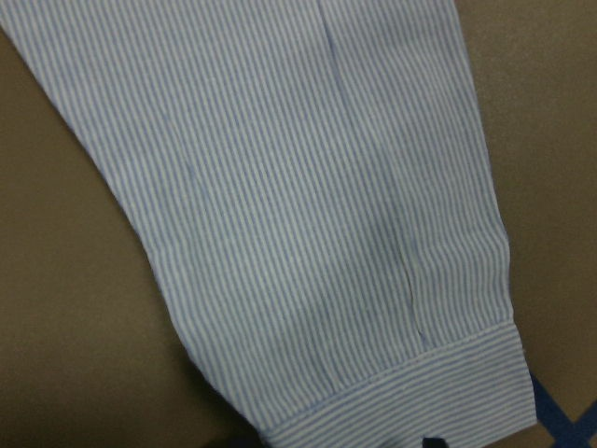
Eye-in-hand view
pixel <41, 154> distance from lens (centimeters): 15
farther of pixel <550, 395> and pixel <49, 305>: pixel <550, 395>
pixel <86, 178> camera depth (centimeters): 15
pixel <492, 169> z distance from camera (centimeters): 17
